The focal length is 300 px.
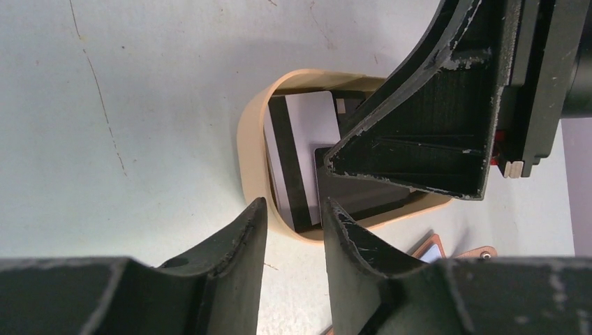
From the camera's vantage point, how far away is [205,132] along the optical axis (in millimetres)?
182

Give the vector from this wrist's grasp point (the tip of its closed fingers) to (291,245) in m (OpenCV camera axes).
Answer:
(-0.003, 0.036, 0.061)

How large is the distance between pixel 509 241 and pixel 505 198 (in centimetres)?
5.5

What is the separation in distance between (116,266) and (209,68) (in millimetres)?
172

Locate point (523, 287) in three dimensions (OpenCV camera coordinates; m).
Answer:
(0.024, 0.013, 0.032)

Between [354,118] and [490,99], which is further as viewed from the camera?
[354,118]

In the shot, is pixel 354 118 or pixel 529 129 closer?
pixel 529 129

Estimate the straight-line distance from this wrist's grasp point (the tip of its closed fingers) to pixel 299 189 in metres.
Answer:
0.048

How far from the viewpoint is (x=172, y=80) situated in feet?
0.569

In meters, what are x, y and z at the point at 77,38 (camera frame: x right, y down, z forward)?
(-0.111, -0.066, 0.150)

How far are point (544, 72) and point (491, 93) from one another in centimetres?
1.8

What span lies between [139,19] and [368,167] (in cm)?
15.1

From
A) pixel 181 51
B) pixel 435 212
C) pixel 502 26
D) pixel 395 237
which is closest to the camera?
pixel 502 26

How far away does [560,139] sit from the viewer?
19.80 inches

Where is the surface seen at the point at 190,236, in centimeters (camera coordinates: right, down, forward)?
(-6.2, 3.9, 17.4)

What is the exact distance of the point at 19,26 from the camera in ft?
0.455

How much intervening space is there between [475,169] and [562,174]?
0.509m

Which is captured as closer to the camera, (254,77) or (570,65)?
(570,65)

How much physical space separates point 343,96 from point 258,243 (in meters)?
0.145

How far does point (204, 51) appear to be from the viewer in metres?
0.184

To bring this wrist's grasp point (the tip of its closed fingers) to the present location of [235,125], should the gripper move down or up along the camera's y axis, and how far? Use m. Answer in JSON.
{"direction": "up", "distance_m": 0.046}

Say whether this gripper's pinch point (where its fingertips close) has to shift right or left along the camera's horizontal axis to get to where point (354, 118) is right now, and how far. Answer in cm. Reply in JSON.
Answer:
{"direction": "right", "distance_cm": 4.0}

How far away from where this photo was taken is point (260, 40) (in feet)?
0.673

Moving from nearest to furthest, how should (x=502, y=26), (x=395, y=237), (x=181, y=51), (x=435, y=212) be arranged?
(x=502, y=26)
(x=181, y=51)
(x=395, y=237)
(x=435, y=212)

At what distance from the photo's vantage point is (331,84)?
204mm

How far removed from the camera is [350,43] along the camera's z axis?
0.822 feet

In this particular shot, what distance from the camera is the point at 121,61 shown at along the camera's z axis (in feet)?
0.524
